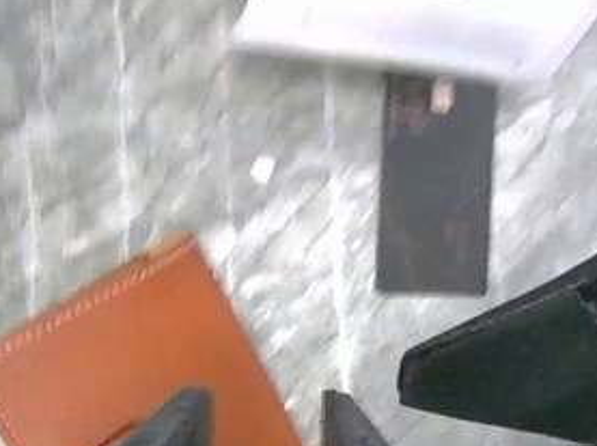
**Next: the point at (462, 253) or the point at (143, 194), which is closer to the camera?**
The point at (143, 194)

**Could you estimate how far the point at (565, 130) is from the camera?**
Roughly 353 millimeters

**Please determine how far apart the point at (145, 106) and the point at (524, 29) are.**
Roughly 127 millimeters

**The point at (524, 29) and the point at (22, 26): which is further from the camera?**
The point at (524, 29)

